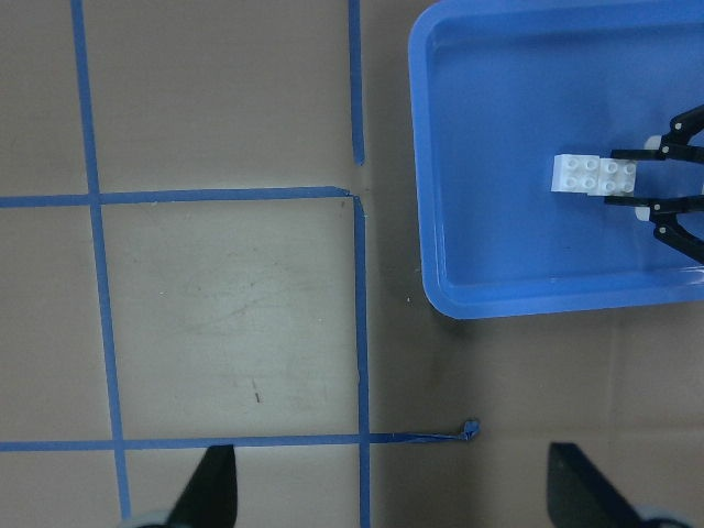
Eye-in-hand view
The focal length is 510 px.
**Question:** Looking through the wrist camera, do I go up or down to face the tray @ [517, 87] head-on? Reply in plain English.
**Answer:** Needs to go up.

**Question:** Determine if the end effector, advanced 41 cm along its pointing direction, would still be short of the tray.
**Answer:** Nope

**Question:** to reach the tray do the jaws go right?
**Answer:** Yep

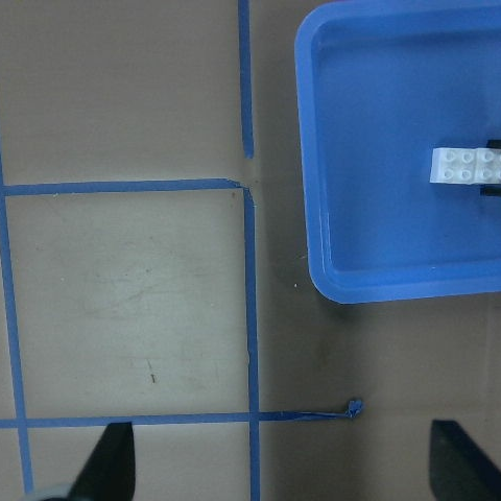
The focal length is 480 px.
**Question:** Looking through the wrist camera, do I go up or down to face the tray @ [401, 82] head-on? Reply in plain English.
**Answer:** Needs to go up.

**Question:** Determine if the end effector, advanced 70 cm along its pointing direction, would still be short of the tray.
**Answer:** Nope

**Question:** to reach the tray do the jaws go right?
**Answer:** Yep

